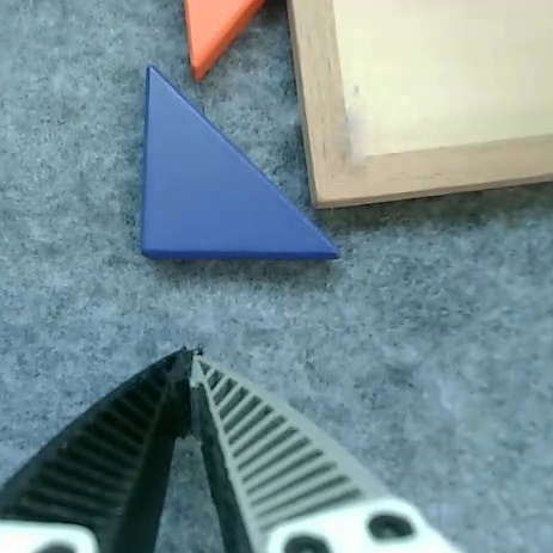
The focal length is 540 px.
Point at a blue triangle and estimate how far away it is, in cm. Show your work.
Pixel: (210, 206)
Edge pixels: (148, 256), (247, 157)
Size in pixels = sqrt((247 - 148)**2 + (256 - 157)**2) = 140 px
Real size ~ 3.3 cm
Depth = focal length * real size / size in pixels = 540 * 3.3 / 140 = 12.7 cm
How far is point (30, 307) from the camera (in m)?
0.14
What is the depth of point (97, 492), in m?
0.09
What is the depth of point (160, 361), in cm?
12.1
